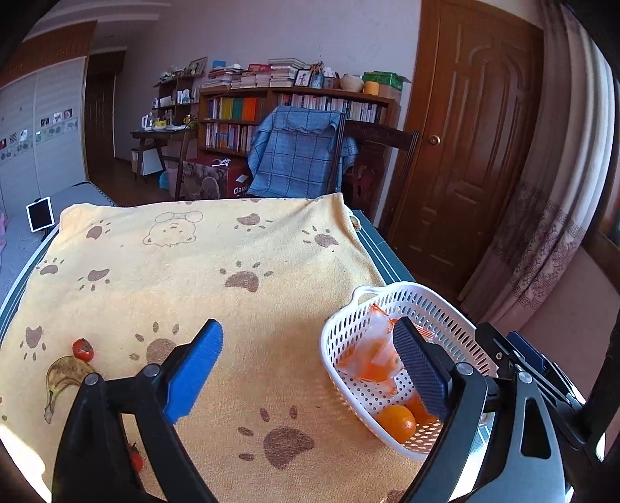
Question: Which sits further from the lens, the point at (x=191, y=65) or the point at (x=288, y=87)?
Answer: The point at (x=191, y=65).

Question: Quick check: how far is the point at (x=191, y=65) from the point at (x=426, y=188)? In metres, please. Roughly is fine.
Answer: 2.5 m or so.

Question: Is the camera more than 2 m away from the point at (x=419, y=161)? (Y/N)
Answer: N

